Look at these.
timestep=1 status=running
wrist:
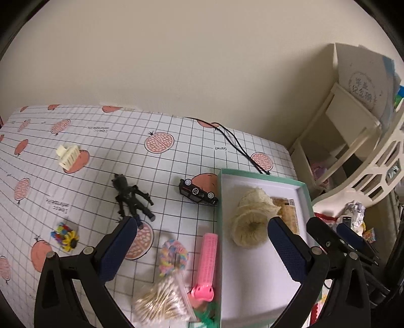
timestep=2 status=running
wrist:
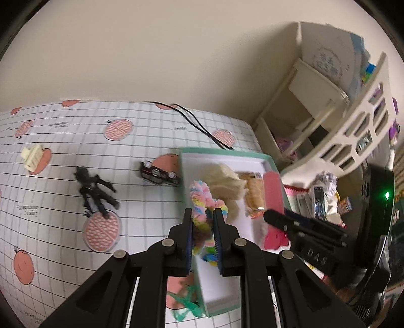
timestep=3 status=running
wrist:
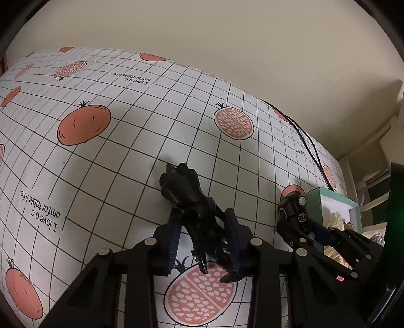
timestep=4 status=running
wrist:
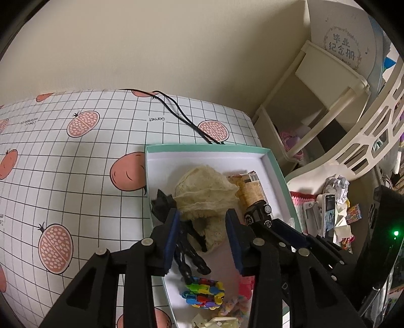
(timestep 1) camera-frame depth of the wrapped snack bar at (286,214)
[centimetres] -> 27.3cm
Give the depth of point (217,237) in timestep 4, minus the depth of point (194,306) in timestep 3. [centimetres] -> 7.6cm
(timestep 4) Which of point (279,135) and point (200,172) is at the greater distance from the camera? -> point (279,135)
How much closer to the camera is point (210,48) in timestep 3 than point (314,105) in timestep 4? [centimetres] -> 17.1cm
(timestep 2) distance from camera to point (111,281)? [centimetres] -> 4.8cm
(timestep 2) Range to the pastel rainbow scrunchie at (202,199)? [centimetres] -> 11.0cm
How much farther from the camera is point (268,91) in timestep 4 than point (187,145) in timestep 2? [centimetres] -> 6.3cm
